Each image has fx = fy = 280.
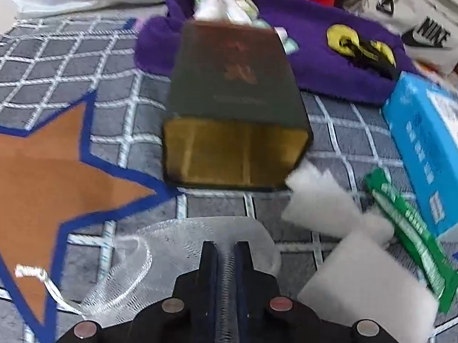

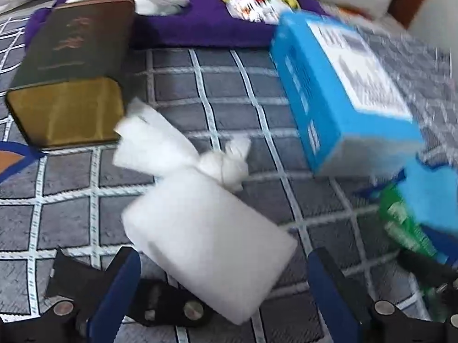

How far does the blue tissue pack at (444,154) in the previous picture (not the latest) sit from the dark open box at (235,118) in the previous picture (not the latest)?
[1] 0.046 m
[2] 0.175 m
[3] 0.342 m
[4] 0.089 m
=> [2]
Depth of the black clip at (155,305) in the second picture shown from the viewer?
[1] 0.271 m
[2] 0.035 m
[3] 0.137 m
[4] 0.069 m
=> [3]
